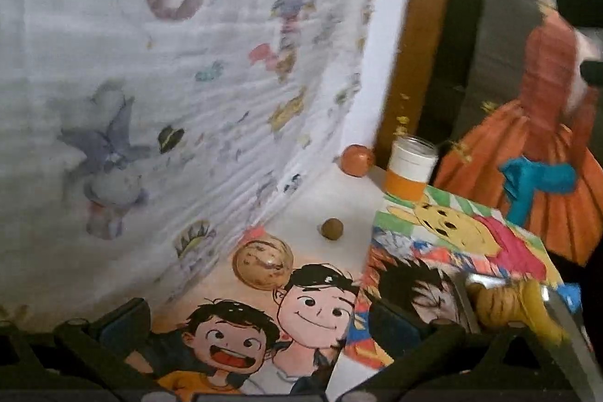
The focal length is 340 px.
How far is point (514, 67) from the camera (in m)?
0.609
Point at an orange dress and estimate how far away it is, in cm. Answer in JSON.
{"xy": [542, 130], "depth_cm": 62.9}
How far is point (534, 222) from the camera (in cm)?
72.2
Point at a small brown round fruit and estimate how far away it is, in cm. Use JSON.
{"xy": [331, 229], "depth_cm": 41.5}
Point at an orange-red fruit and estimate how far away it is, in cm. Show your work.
Pixel: (357, 160)
Endpoints: (340, 155), (372, 165)
Size in pixels = √((372 - 340)² + (165 - 155)²) = 34 px
Physical size ≈ 6.4 cm
Distance from the camera = focal length × physical size / size in pixels = 340 × 6.4 / 34 = 64.0 cm
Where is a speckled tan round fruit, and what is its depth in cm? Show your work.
Pixel: (263, 263)
Endpoints: (237, 249), (289, 276)
Size in pixels = √((289 - 237)² + (276 - 249)²) = 59 px
Physical size ≈ 5.3 cm
Distance from the camera = focal length × physical size / size in pixels = 340 × 5.3 / 59 = 30.5 cm
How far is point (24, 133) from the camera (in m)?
0.095
